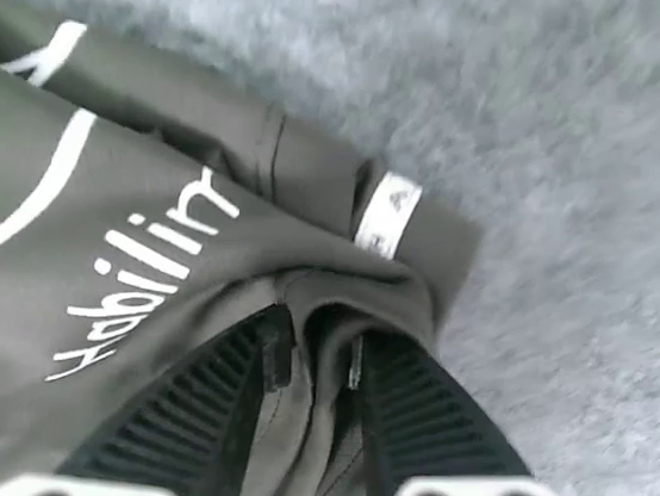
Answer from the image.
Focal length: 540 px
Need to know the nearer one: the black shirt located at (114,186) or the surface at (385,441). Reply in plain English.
Of the black shirt located at (114,186) and the surface at (385,441), the camera is closer to the surface at (385,441).
